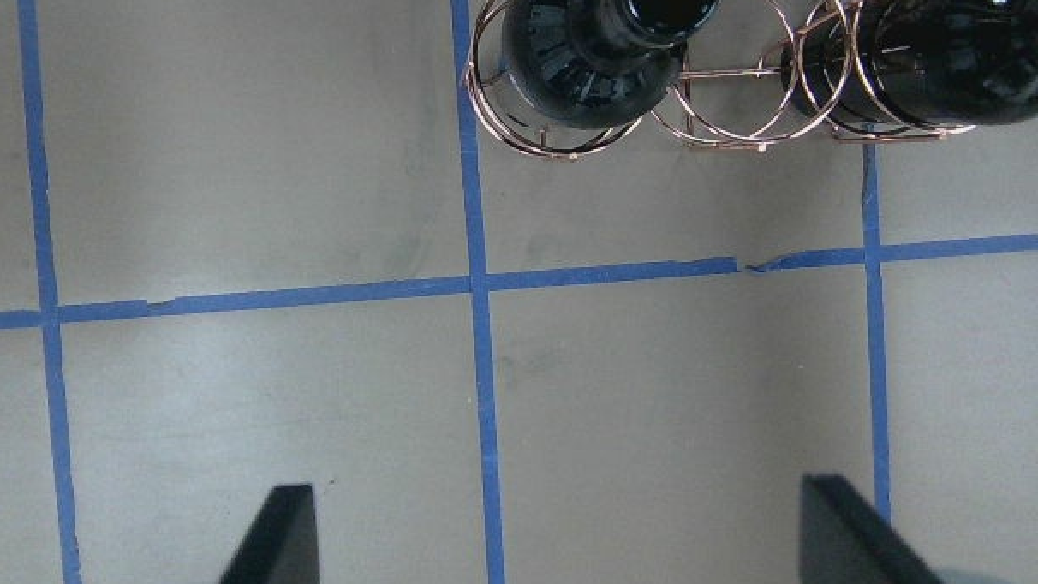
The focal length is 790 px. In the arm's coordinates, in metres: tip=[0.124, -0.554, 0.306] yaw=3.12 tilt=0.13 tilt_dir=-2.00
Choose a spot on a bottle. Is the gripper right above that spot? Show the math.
Bottle: at (948, 40)
Where the gripper would land: (490, 316)
Offset right in the image ≈ 0.171 m
Offset up in the image ≈ 0.123 m
Image right, in the arm's axes = (cos(yaw), sin(yaw)) = (cos(3.12), sin(3.12)) = (-1.000, 0.022)
Image up, in the arm's axes = (-sin(yaw), cos(yaw)) = (-0.022, -1.000)
Move = offset right * image right + offset up * image up = 0.171 * (-1.000, 0.022) + 0.123 * (-0.022, -1.000) = (-0.174, -0.119) m
New position = tip + move = (0.124, -0.554) + (-0.174, -0.119) = (-0.050, -0.673) m
Length of the move = sqrt((-0.174)^2 + (-0.119)^2) = 0.211 m
Lined up (within 0.02 m)? 0.211 >= 0.02, so no
